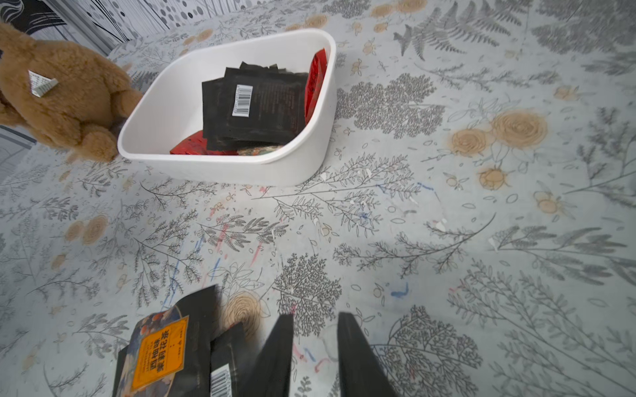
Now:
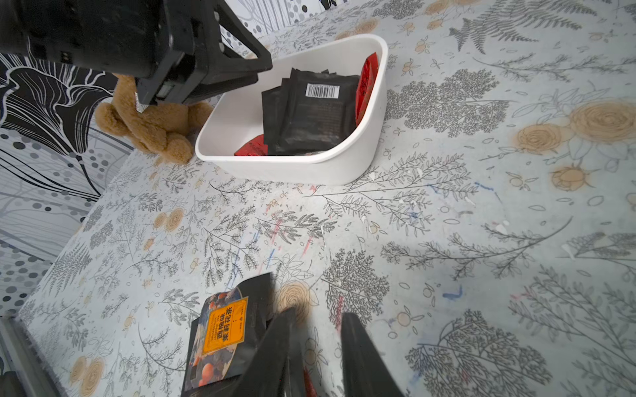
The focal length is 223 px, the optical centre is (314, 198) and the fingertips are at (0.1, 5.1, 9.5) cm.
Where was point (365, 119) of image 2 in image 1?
[315, 117]
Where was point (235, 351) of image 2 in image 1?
[173, 382]
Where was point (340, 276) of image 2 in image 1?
[292, 283]
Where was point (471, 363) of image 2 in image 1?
[417, 357]
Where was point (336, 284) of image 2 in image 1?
[288, 292]
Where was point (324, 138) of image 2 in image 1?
[273, 136]
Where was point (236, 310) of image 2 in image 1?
[174, 333]
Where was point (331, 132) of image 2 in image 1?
[281, 129]
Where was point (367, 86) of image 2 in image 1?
[316, 82]
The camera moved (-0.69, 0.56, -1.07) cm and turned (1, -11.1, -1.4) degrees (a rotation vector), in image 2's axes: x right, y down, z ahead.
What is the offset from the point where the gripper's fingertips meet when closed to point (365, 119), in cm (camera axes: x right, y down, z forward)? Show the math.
Same point in image 1: (315, 117)
Lens distortion: small
With the camera's turn undone = (315, 117) rotated by (-1, 11.1, 1.4) degrees = (361, 120)
Shift in x = 361 - 365 = -4 px, too small to triangulate
Depth by eye ≈ 18.7 cm
Right of the camera ≈ 4.3 cm
Down from the camera ≈ -6.2 cm
Offset = (right, down, depth) - fingertips = (4.3, -6.2, 18.7) - (0.1, 5.1, 9.5) = (4.2, -11.3, 9.2) cm
Is that point where the fingertips would close? no
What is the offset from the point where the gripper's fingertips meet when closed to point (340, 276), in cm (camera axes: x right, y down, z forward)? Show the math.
Same point in image 1: (292, 283)
Lens distortion: small
With the camera's turn undone = (292, 283) rotated by (-1, 11.1, 1.4) degrees = (333, 287)
Shift in y = 287 - 276 = 11 px
Pixels from centre = 287 - 198 = 89 px
Depth = (focal length × move down - pixels from centre × move ahead) / shift = (223 × 0.56 - 89 × (-1.07)) / 11 = (124.88 - (-95.23)) / 11 = 220.11 / 11 = 20.0 cm
Right of the camera ≈ 2.3 cm
Down from the camera ≈ 6.5 cm
Offset = (right, down, depth) - fingertips = (2.3, 6.5, 20.0) - (0.1, 5.1, 9.5) = (2.2, 1.4, 10.5) cm
Is that point where the fingertips would close? no
